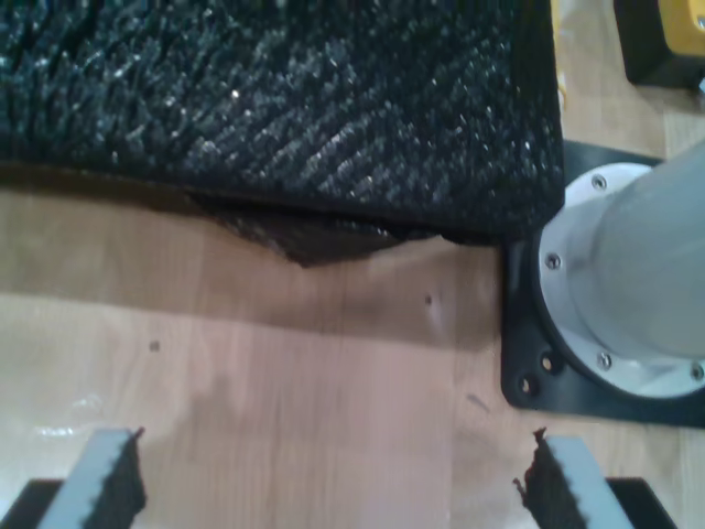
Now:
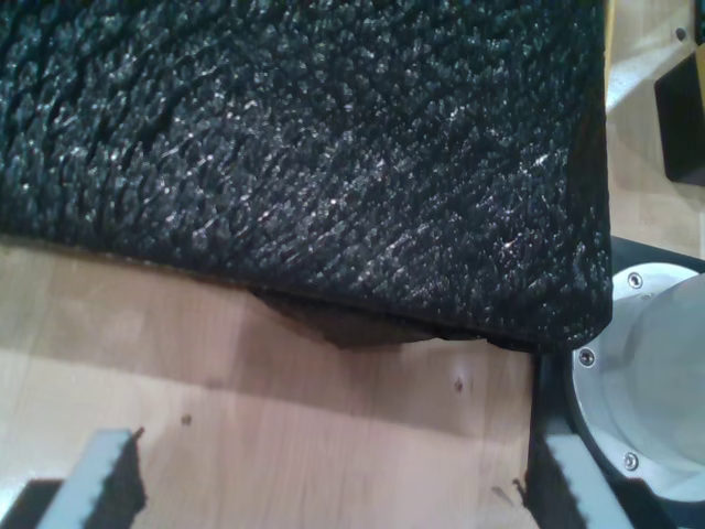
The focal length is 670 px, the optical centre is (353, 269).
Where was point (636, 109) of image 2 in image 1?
[594, 13]
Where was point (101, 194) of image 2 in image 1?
[31, 103]
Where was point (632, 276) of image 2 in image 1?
[596, 178]
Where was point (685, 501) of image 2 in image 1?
[660, 393]
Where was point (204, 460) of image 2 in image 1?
[175, 383]
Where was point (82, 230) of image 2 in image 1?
[15, 142]
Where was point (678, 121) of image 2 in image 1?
[635, 22]
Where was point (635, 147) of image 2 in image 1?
[594, 51]
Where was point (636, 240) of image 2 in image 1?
[598, 144]
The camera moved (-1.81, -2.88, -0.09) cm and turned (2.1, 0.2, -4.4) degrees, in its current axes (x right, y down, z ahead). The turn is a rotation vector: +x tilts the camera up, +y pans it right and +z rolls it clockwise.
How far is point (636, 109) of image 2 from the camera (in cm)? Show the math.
Match in image 1: (594, 13)
Lens distortion: small
Corrected for the turn = (594, 13) rotated by (-2.1, -0.2, 4.4) degrees = (606, 60)
Disparity in y = 60 - 109 = -49 px
Pixels from centre = 60 - 269 = -209 px
Depth = (focal length * move down - pixels from centre * move ahead) / disparity = (670 * (-2.88) - (-209) * (-0.09)) / (-49) = (-1929.6 - 18.81) / (-49) = -1948.41 / (-49) = 39.8 cm
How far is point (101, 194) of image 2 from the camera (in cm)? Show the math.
Match in image 1: (31, 103)
Lens distortion: small
Corrected for the turn = (31, 103) rotated by (-2.1, -0.2, 4.4) degrees = (44, 105)
Disparity in y = 105 - 194 = -89 px
Pixels from centre = 105 - 269 = -164 px
Depth = (focal length * move down - pixels from centre * move ahead) / disparity = (670 * (-2.88) - (-164) * (-0.09)) / (-89) = (-1929.6 - 14.76) / (-89) = -1944.36 / (-89) = 21.8 cm
